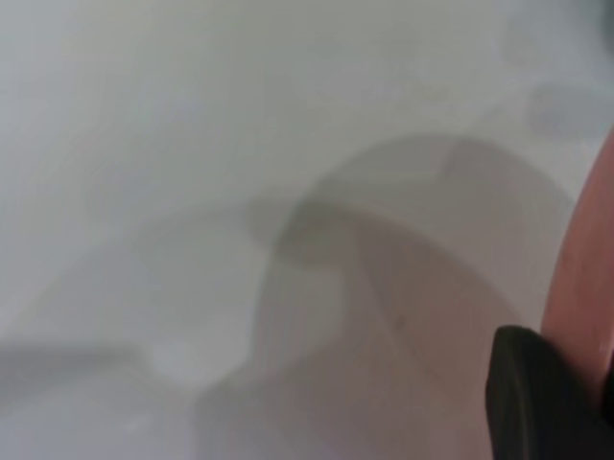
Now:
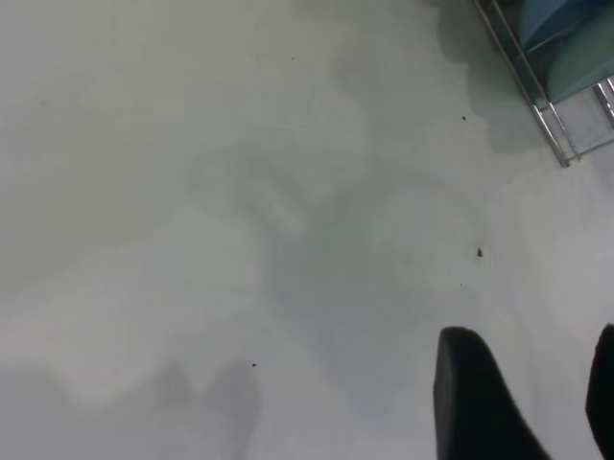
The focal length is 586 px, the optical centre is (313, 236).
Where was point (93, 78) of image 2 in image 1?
[278, 22]
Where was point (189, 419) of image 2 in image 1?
[337, 362]
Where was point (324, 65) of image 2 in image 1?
[487, 43]
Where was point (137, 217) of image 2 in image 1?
[305, 157]
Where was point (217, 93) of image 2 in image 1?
[385, 54]
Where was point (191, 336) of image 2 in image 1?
[344, 282]
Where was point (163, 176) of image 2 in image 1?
[331, 124]
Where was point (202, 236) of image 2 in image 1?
[362, 187]
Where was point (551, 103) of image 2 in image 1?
out of view
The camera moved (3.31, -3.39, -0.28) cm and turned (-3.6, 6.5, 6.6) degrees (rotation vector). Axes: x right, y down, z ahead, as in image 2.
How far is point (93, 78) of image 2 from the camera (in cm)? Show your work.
In image 1: (278, 22)
Lens distortion: small
Corrected for the turn = (278, 22) rotated by (3.6, -6.5, -6.6) degrees = (181, -15)
Parallax in y = -15 - 78 = -93 px
Pixels from centre = -15 - 236 = -251 px
Depth = (focal length * move down - pixels from centre * move ahead) / parallax = (586 * (-3.39) - (-251) * (-0.28)) / (-93) = (-1986.54 - 70.28) / (-93) = -2056.82 / (-93) = 22.1 cm
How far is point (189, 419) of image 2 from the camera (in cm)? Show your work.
In image 1: (337, 362)
Lens distortion: small
Corrected for the turn = (337, 362) rotated by (3.6, -6.5, -6.6) degrees = (283, 324)
Parallax in y = 324 - 419 = -95 px
Pixels from centre = 324 - 236 = 88 px
Depth = (focal length * move down - pixels from centre * move ahead) / parallax = (586 * (-3.39) - 88 * (-0.28)) / (-95) = (-1986.54 - (-24.64)) / (-95) = -1961.9 / (-95) = 20.7 cm
